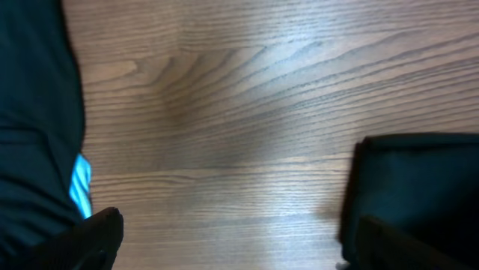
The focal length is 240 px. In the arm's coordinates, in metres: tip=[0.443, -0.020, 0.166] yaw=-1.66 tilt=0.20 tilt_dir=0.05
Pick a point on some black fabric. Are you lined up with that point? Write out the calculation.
Black fabric: pixel (42, 124)
Where the gripper would land: (243, 126)
Offset right in the image ≈ -0.206 m
Offset up in the image ≈ 0.003 m
Image right, in the arm's axes = (cos(yaw), sin(yaw)) = (cos(-1.66), sin(-1.66)) = (-0.089, -0.996)
Image up, in the arm's axes = (-sin(yaw), cos(yaw)) = (0.996, -0.089)
Move = offset right × image right + offset up × image up = -0.206 × (-0.089, -0.996) + 0.003 × (0.996, -0.089) = (0.021, 0.205) m
Goal = tip + move = (0.443, -0.020) + (0.021, 0.205) = (0.464, 0.185) m
Length of the move = √(0.021² + 0.205²) = 0.206 m
Lined up (within 0.02 m)? 0.206 ≥ 0.02, so no
